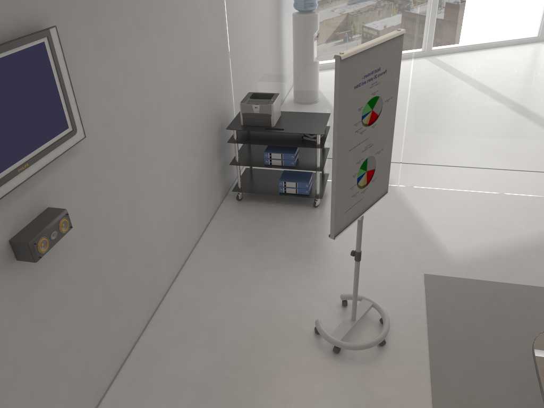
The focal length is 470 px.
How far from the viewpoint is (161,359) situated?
3.36 metres

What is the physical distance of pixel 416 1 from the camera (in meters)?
4.31

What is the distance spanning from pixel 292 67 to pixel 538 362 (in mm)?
3548

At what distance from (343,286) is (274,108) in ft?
6.16

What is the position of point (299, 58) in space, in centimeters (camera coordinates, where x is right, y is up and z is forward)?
(28, 149, 482)

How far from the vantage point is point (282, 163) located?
4833 millimetres

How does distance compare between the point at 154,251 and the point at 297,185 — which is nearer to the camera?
the point at 154,251

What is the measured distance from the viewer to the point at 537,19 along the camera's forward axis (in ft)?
13.7

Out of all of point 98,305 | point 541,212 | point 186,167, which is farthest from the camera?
point 541,212

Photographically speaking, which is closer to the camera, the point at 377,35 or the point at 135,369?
the point at 135,369

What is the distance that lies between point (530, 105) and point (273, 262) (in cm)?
291

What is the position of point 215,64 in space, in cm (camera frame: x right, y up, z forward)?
(-55, 138, 464)

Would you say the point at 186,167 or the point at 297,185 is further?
the point at 297,185

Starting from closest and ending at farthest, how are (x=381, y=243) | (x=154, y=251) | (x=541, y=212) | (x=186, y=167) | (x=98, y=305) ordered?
(x=98, y=305) < (x=154, y=251) < (x=186, y=167) < (x=381, y=243) < (x=541, y=212)

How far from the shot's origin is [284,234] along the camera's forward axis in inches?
181

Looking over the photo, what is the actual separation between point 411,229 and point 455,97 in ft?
4.54

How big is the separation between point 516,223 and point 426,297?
4.98 ft

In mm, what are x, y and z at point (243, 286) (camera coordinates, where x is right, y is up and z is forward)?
(-241, -695, 3988)

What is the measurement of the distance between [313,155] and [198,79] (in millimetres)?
1487

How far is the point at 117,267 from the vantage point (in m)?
3.15

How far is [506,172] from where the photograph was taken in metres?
4.95

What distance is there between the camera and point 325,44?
185 inches

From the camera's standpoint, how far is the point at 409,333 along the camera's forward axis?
137 inches
